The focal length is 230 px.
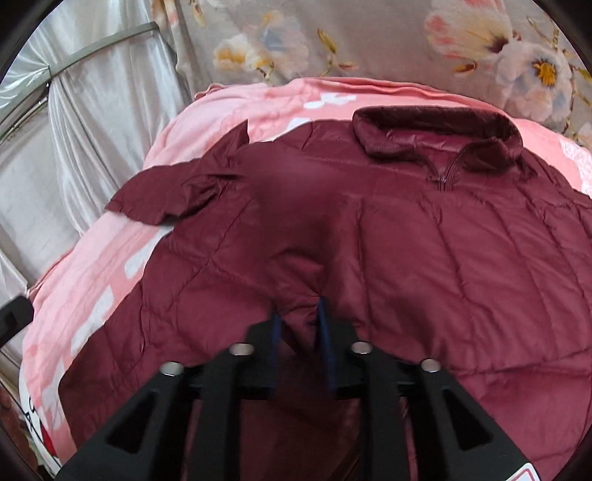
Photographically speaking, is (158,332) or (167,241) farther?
(167,241)

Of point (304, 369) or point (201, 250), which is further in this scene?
point (201, 250)

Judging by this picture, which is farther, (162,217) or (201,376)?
(162,217)

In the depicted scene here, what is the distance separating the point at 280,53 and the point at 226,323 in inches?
23.35

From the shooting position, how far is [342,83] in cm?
41.7

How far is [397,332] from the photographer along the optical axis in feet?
0.375

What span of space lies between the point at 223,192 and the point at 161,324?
0.162m

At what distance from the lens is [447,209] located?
168 millimetres

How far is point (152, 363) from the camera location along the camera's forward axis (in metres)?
0.132

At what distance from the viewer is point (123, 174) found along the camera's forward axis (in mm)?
448

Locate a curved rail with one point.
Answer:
(104, 44)

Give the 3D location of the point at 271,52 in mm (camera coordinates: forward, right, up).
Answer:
(413, -64, 491)

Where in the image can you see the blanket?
(93, 296)

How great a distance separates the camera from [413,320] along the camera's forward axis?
4.43 inches

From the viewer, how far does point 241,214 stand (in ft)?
0.734

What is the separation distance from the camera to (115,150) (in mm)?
405

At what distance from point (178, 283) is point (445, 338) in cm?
20.2

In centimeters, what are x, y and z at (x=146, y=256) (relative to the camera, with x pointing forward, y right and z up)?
(24.3, -18.9, -1.0)

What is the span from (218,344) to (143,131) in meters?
0.621
